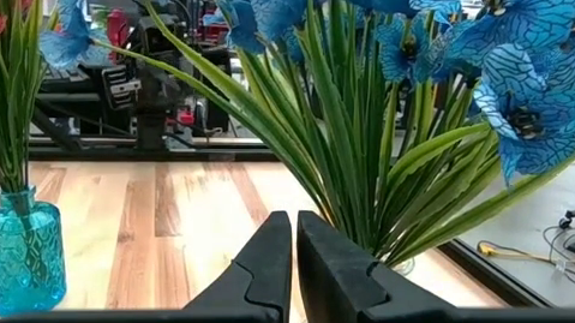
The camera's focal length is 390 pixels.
| the spot at (x=94, y=202) z distance from camera | 21.2 in |
| closest between the spot at (x=105, y=121) and the spot at (x=99, y=249) | the spot at (x=99, y=249) |
| depth to the spot at (x=315, y=121) | 6.9 in |
| the spot at (x=29, y=61)-the spot at (x=369, y=274) closer to camera | the spot at (x=369, y=274) |
| camera range to the spot at (x=202, y=264) | 16.8 in |
| the spot at (x=99, y=249)–the spot at (x=369, y=274) distance | 17.1 in |
